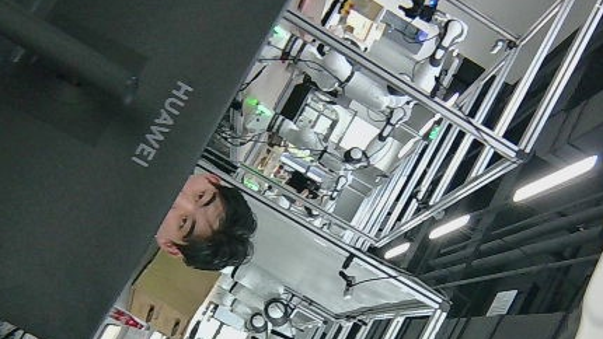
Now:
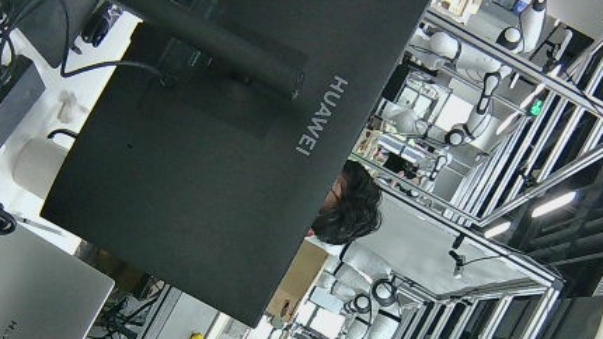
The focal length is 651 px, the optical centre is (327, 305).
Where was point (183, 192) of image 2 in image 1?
out of view
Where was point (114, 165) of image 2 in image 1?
out of view
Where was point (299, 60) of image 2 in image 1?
[138, 62]
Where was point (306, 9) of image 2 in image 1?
[148, 6]
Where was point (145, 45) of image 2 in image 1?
out of view
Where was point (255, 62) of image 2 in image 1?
[79, 59]
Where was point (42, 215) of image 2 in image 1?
out of view
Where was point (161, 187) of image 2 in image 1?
out of view
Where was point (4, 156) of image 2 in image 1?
out of view
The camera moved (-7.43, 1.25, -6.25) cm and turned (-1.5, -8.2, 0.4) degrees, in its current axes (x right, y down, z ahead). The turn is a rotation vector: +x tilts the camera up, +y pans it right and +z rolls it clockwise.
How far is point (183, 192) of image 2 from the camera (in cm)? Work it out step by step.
Match in image 1: out of view, so can't triangulate
Depth: about 80.9 cm
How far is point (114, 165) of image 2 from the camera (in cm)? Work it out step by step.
Match in image 1: out of view, so can't triangulate
Depth: about 82.4 cm
